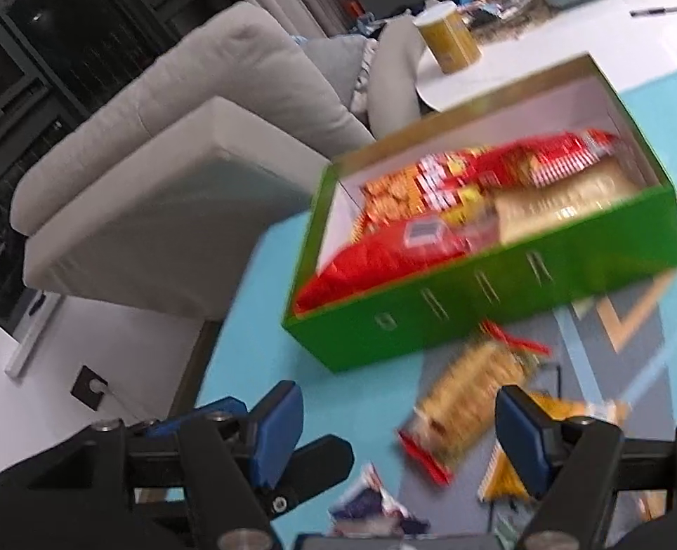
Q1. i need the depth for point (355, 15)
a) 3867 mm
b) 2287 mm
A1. b

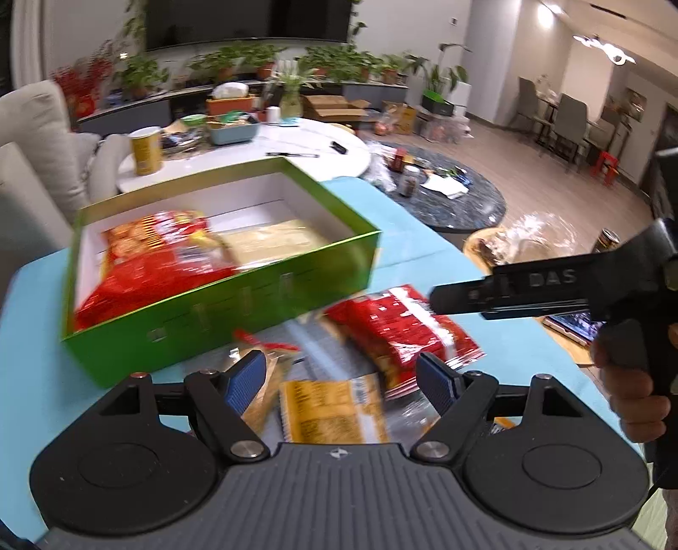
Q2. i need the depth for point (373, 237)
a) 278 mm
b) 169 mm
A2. a

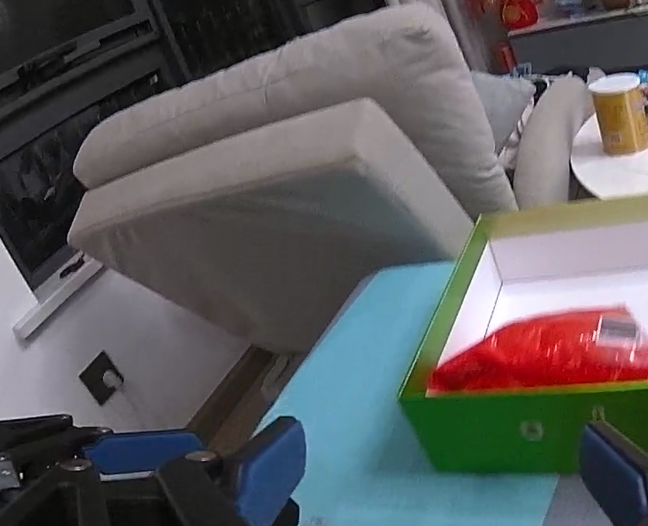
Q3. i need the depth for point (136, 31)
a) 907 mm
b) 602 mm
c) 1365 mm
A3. c

